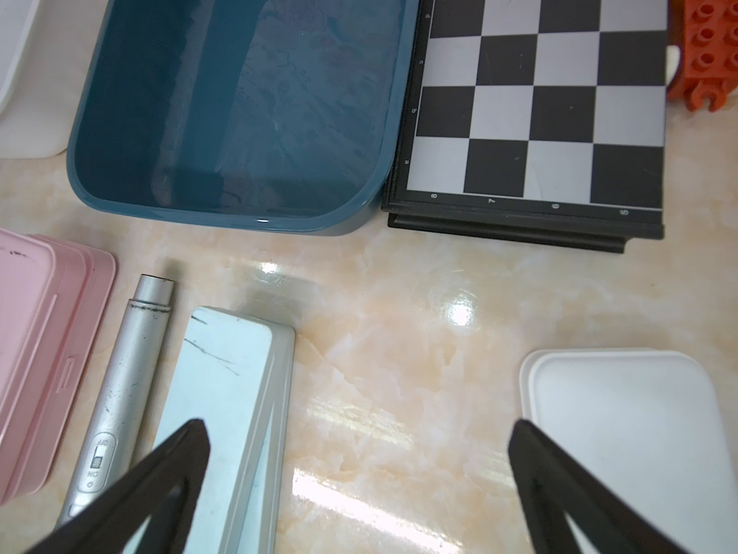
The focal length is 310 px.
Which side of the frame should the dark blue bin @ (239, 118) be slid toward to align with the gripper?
right
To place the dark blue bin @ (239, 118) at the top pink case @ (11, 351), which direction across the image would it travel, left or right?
left
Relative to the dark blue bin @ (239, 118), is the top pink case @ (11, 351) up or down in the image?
down
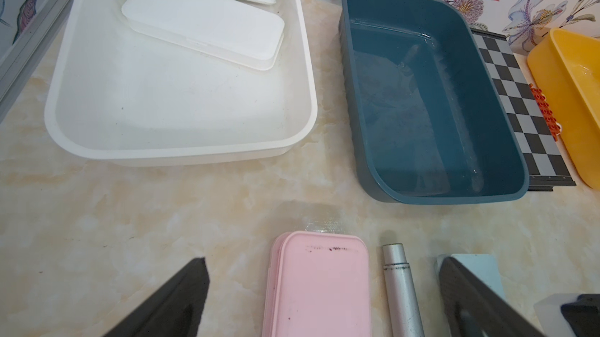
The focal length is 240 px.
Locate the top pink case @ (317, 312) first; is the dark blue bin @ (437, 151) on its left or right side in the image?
right
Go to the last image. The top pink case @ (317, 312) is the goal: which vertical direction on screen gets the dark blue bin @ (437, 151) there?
down
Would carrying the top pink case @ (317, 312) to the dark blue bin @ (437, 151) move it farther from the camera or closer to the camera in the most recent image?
farther
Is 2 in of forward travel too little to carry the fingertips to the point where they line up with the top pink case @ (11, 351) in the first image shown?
yes
